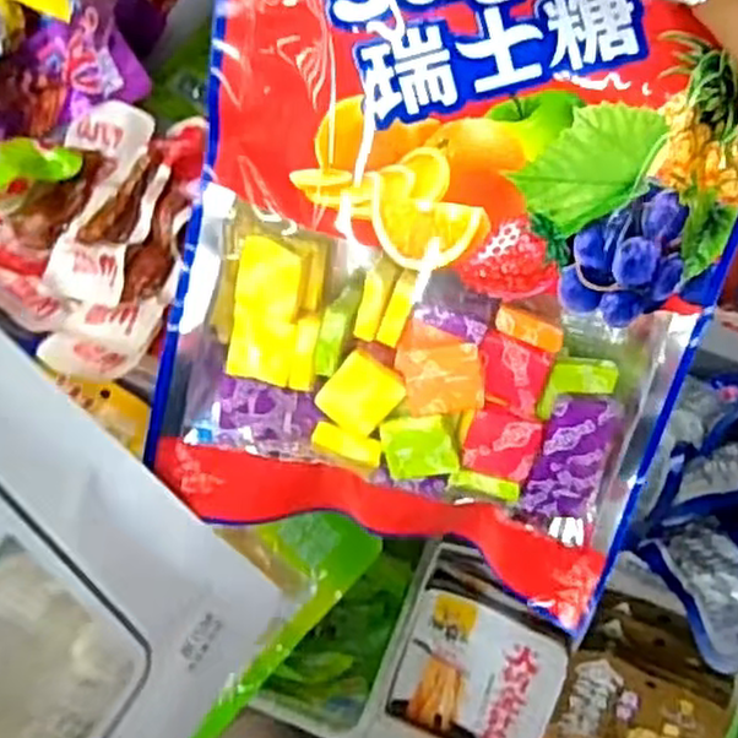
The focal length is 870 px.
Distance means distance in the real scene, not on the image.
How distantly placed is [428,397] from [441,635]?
35.9 centimetres

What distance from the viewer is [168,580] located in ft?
1.048

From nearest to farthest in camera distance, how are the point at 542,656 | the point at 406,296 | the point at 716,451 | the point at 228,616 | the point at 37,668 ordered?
the point at 406,296
the point at 37,668
the point at 228,616
the point at 716,451
the point at 542,656

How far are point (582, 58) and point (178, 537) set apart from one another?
20.7 centimetres

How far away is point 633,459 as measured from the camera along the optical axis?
28.6cm

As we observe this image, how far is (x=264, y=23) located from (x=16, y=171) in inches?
13.89

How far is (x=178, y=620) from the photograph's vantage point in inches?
12.82

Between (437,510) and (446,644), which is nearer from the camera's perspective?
(437,510)

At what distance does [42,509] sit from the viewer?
0.280 metres

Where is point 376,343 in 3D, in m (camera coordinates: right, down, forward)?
(0.003, -0.008, 0.274)

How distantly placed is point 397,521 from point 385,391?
0.062 metres

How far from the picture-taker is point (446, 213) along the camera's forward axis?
0.245 metres

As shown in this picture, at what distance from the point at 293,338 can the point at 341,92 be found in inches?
3.01

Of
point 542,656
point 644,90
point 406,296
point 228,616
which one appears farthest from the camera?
point 542,656

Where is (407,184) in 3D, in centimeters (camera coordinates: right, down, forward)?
(1.1, -5.3, 24.4)

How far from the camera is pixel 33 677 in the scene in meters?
0.295

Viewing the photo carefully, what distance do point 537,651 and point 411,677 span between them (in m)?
0.094

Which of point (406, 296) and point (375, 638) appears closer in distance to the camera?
point (406, 296)

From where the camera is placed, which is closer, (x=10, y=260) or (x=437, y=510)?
(x=437, y=510)

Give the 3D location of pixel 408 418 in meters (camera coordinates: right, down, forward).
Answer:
(0.013, 0.015, 0.275)

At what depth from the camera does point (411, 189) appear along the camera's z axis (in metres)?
0.244

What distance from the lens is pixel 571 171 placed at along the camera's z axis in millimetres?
236

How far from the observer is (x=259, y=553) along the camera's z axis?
0.545 m
